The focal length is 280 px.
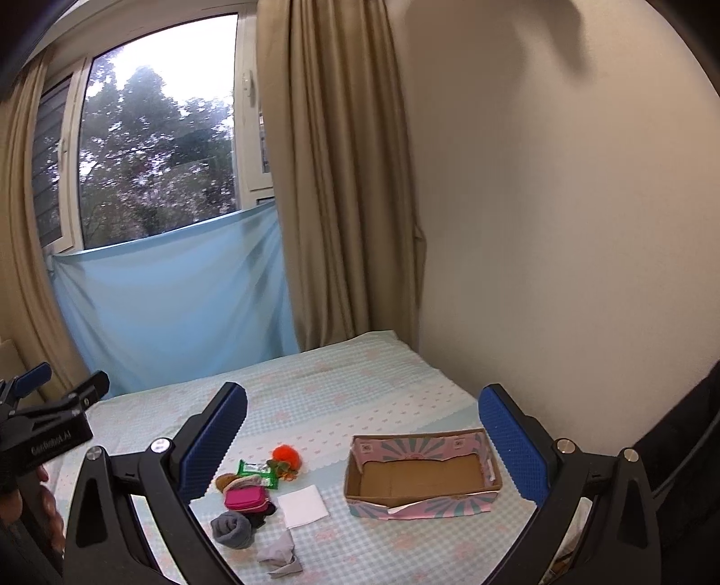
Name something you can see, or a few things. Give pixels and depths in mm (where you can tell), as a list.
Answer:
- orange pompom [285, 454]: 559 mm
- pale grey sock [279, 556]
- open patterned cardboard box [423, 477]: 519 mm
- checked bedsheet [343, 386]: 855 mm

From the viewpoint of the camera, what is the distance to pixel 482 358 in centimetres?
86.0

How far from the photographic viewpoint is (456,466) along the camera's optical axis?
1.726 ft

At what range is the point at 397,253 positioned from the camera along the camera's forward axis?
1139mm

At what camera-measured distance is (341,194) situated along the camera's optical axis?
0.990m

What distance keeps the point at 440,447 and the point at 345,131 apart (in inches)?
41.37

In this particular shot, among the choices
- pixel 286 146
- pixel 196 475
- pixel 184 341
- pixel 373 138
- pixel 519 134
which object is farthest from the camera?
pixel 184 341

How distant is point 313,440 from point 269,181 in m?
0.985

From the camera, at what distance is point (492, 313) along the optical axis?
2.558 ft

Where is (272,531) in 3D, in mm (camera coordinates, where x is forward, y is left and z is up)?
(409, 179, -458)

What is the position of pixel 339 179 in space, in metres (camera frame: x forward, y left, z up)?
(0.964, 0.075, 0.487)

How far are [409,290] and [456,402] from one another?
54.4 cm

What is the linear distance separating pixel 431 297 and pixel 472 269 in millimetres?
273

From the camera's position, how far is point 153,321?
0.951 m

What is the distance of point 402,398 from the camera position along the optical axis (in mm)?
792

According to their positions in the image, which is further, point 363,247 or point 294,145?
point 363,247

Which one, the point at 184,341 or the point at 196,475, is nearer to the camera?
the point at 196,475

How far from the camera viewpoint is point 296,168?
0.868 m
